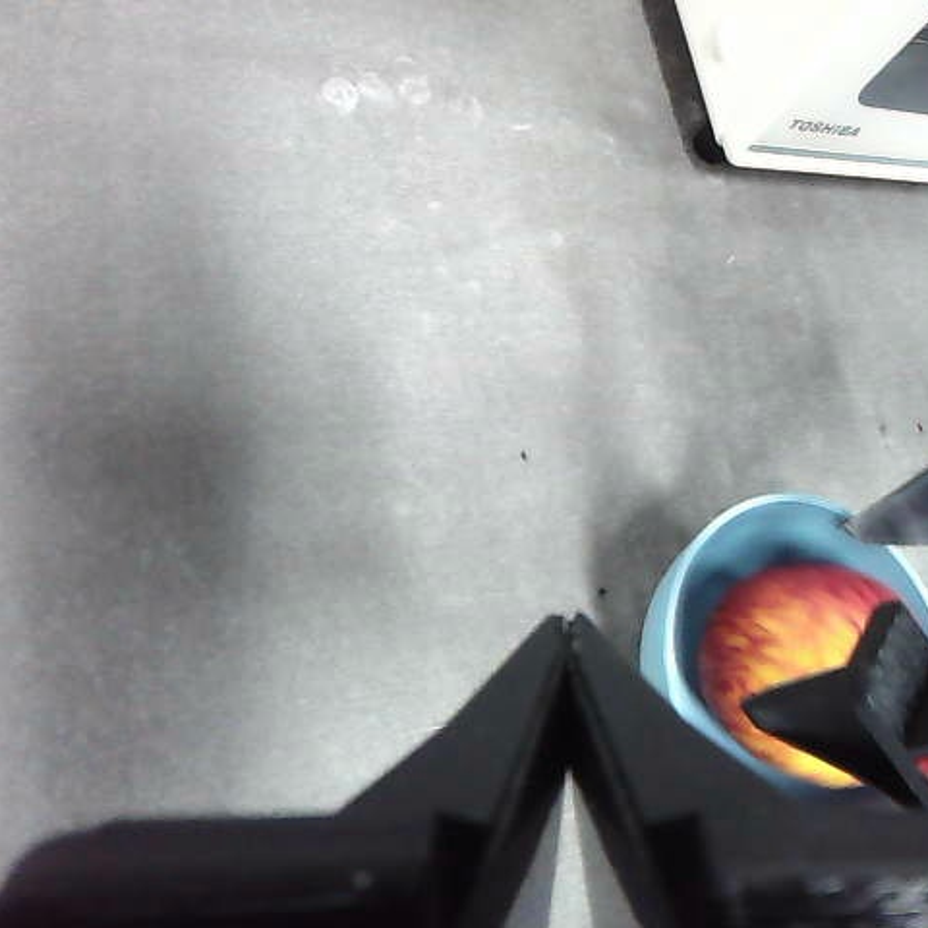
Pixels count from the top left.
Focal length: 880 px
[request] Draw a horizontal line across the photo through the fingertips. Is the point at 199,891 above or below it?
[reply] below
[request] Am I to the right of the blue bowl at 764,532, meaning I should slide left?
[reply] no
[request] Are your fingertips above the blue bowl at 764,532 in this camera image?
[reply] no
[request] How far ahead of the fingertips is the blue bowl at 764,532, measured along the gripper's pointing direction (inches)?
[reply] approximately 7.3 inches
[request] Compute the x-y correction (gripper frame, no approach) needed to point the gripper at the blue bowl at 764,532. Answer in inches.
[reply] right: 2.8 inches, then down: 2.5 inches
